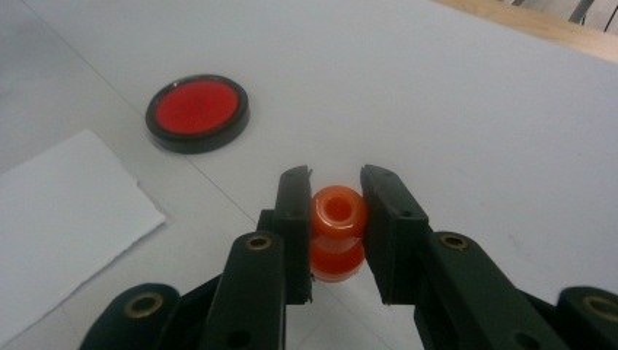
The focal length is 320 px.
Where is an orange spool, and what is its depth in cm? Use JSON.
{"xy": [337, 204], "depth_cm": 9.1}
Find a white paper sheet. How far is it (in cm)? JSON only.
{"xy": [77, 213], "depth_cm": 17.8}
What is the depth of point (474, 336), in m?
0.048
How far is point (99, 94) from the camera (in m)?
0.246
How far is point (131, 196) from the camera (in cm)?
18.4
